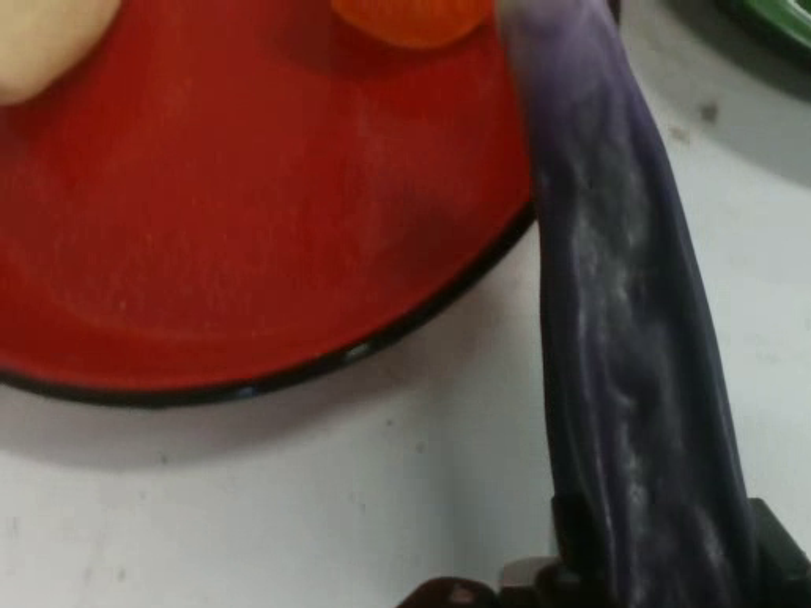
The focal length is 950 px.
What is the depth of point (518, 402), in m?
0.269
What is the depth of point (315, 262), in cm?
28.3
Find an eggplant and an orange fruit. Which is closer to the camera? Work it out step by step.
Eggplant: pixel (638, 413), depth ≈ 16.3 cm
Orange fruit: pixel (421, 24), depth ≈ 28.5 cm
Depths: 16.3 < 28.5
Closer to the camera: eggplant
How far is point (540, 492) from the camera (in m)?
0.262
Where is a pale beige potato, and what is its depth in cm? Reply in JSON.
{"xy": [48, 35], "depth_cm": 28.2}
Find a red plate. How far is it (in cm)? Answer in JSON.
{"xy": [254, 189], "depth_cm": 29.1}
